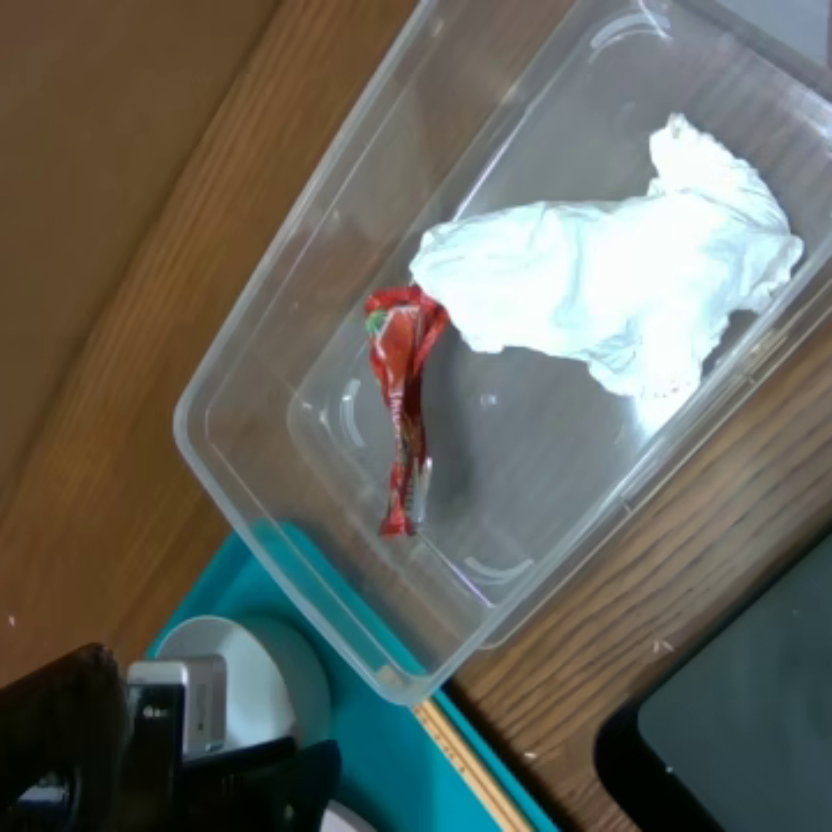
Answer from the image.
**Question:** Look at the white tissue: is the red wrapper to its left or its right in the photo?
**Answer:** left

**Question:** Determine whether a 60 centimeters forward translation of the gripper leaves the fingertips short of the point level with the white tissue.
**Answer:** no

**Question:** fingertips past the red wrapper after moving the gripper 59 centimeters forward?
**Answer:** yes

